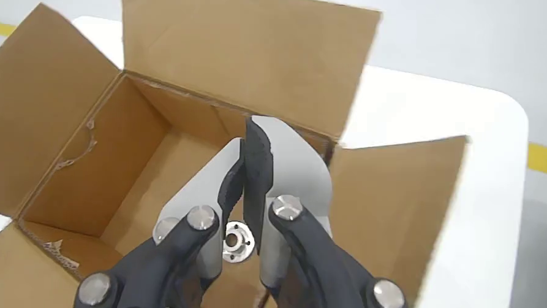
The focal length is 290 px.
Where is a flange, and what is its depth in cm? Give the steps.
Pixel: (236, 243)
Edge pixels: (238, 221), (238, 262)
Size in the image = 262 - 221 = 41 px
Real size ≈ 5.7 cm
Depth = focal length × real size / size in the image = 290 × 5.7 / 41 = 40.3 cm
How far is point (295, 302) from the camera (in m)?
0.081
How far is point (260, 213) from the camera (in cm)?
10.7
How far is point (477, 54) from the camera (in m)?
1.151
